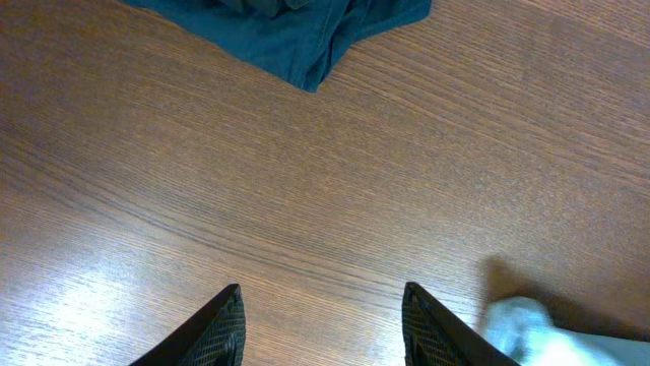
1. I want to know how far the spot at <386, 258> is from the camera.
28.6 cm, roughly.
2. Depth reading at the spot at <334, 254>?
28.5 cm or so.
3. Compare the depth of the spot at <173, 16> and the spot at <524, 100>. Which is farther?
That would be the spot at <524, 100>.
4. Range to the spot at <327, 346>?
It's roughly 30.0 cm from the lens.
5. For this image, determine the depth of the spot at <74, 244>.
Close to 28.3 cm.
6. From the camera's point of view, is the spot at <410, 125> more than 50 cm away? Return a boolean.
False
